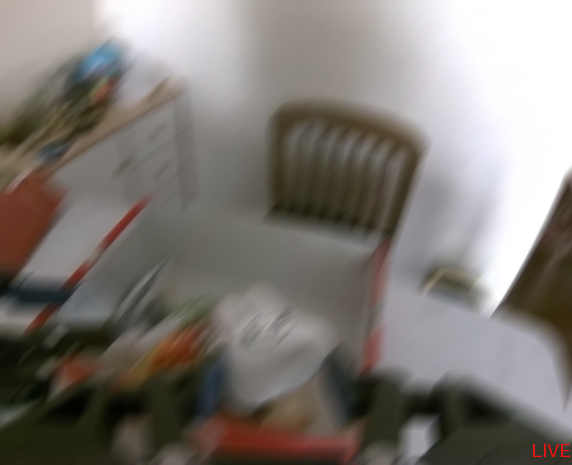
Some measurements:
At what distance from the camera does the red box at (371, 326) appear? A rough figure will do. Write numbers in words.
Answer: two hundred sixty-five millimetres
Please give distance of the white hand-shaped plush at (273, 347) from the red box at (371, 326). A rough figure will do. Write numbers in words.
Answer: one hundred fifty-seven millimetres
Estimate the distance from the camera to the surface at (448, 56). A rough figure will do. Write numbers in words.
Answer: seven hundred ninety-seven millimetres
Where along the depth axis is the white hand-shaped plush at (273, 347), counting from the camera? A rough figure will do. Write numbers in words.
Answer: one hundred thirty millimetres
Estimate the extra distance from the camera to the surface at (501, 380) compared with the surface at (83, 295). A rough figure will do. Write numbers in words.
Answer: one hundred twenty-nine millimetres
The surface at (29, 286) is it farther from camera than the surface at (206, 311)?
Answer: no
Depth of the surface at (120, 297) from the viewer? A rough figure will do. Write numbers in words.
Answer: three hundred sixty-four millimetres
